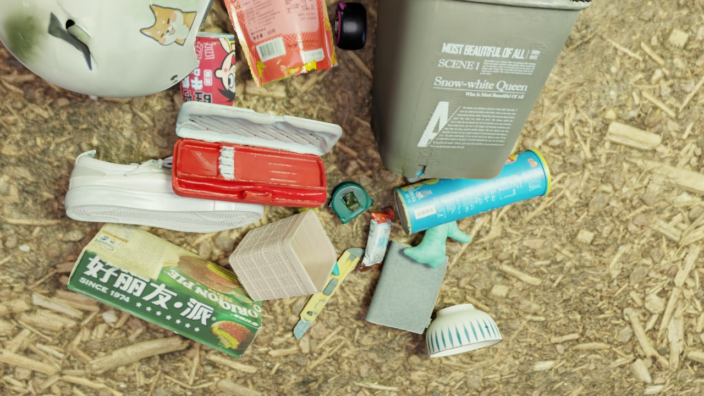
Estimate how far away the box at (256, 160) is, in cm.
62.7
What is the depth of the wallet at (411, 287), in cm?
78.2
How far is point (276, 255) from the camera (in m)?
0.65
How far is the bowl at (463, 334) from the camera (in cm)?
79.4
